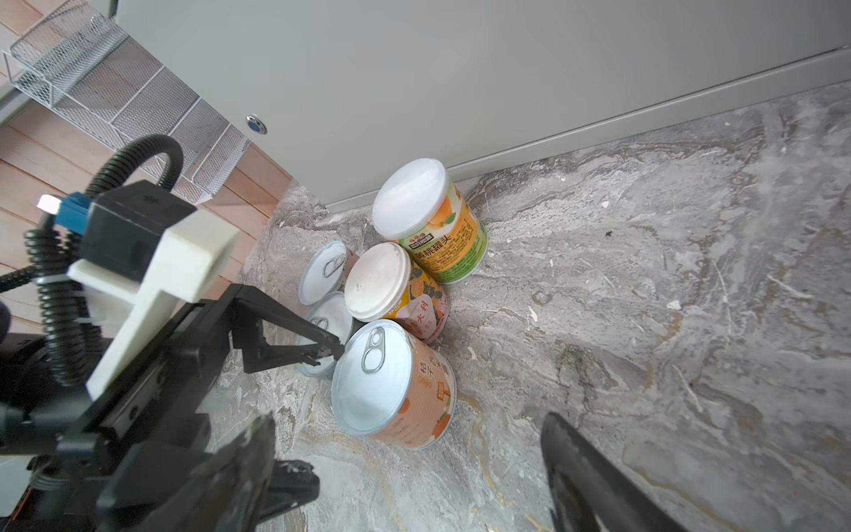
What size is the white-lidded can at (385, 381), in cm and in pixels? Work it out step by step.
Physical span ≈ 9.2 cm
Opposite edges: (336, 369), (454, 398)
Span in the image = √((454 - 336)² + (398 - 369)²) = 122 px
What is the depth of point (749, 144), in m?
0.192
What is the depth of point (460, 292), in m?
0.276
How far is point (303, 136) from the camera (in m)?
0.381
